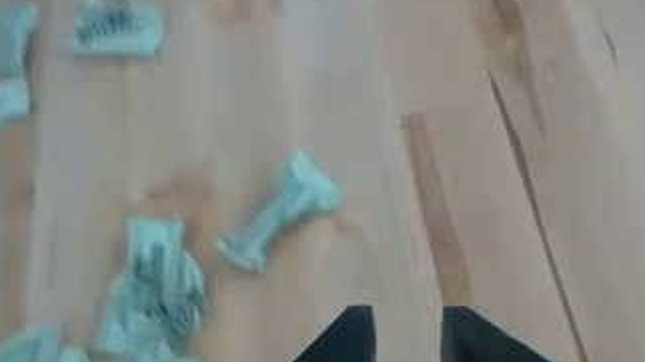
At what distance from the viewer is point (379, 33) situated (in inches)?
12.69

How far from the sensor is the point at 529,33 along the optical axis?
30.3cm

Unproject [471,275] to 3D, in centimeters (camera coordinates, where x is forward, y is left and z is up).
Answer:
(25.1, -5.9, -3.7)

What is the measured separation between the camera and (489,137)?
11.04 inches

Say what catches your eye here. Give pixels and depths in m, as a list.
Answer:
- scattered packets (131,307): 0.271 m

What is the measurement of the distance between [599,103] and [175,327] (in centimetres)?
20.2

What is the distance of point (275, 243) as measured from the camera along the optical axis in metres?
0.28

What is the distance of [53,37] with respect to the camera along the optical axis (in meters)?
0.37

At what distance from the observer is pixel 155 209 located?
0.30 m

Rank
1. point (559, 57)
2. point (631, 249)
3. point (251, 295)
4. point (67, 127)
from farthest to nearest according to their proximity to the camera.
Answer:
point (67, 127) → point (559, 57) → point (251, 295) → point (631, 249)

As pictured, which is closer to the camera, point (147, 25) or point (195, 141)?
point (195, 141)

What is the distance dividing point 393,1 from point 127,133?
146 millimetres

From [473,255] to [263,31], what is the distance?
0.16 meters

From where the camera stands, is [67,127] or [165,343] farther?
[67,127]

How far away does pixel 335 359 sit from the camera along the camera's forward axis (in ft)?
0.27

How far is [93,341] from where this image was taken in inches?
10.64

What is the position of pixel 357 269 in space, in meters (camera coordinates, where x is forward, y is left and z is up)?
(0.263, -0.014, -0.036)

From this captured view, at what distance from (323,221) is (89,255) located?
0.11 meters
